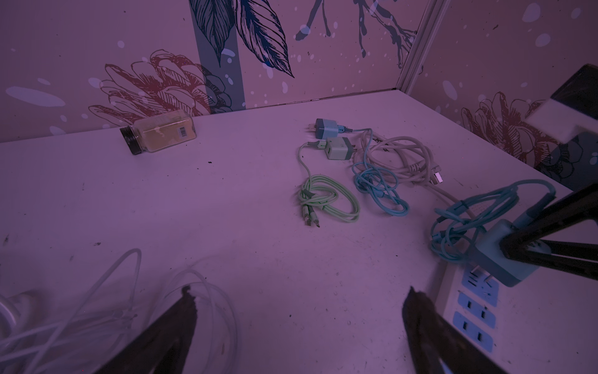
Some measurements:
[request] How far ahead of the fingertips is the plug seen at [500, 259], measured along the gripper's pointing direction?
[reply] Approx. 8.6 cm.
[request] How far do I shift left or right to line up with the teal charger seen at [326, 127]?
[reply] Right 6.5 cm.
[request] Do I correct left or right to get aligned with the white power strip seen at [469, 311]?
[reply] Right.
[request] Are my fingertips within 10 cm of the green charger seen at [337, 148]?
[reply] No.
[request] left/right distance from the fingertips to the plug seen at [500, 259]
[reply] Right 19.7 cm.
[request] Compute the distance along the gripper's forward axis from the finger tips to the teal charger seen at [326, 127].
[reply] Approx. 37.8 cm.
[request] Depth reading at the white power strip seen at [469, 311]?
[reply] Approx. 21.4 cm.
